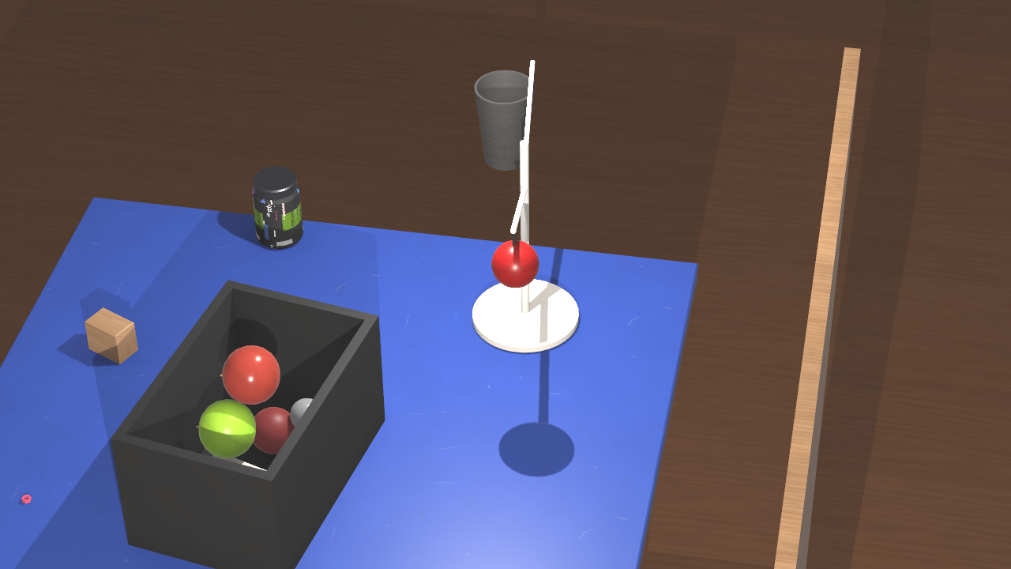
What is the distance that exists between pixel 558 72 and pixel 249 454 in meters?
2.427

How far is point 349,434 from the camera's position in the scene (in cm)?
268.6

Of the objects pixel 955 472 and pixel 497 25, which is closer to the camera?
pixel 955 472

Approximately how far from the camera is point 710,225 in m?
4.603

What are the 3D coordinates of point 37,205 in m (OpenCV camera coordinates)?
(-0.972, -0.163, 4.680)

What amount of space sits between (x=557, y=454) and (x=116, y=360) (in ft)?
1.929

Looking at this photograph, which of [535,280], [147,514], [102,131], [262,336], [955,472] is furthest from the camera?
[102,131]

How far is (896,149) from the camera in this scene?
4799 mm

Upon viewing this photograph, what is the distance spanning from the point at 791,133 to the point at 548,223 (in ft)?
2.003

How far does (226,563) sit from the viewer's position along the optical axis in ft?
8.513

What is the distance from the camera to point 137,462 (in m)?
2.541

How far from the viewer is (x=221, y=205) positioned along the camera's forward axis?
15.332 ft

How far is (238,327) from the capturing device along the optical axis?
2.775 metres

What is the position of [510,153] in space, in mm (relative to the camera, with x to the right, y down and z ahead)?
(7, -168, 2903)

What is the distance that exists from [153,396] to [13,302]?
1938 millimetres

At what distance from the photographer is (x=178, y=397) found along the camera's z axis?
265.3cm

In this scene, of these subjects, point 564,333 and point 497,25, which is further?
point 497,25
